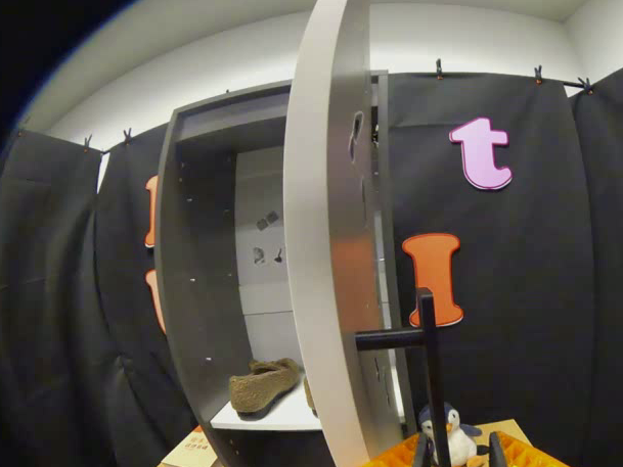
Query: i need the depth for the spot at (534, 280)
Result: Approximately 30in.
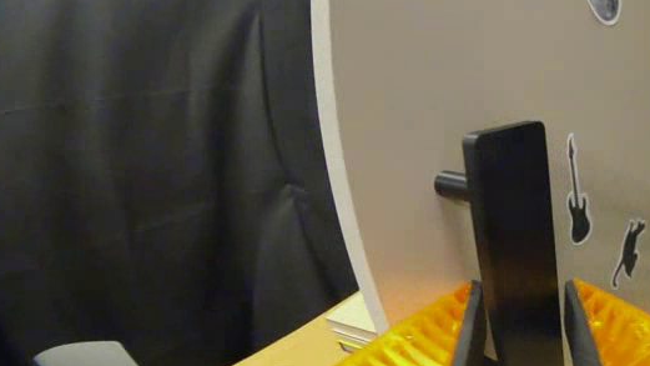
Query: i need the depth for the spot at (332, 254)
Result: Approximately 47in.
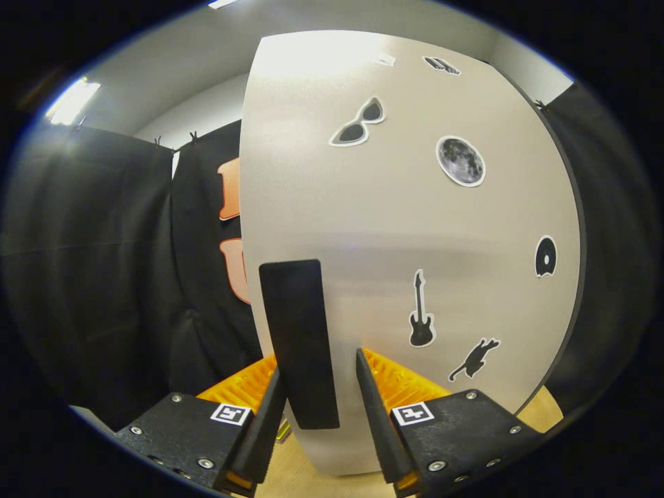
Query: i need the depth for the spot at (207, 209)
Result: Approximately 31in.
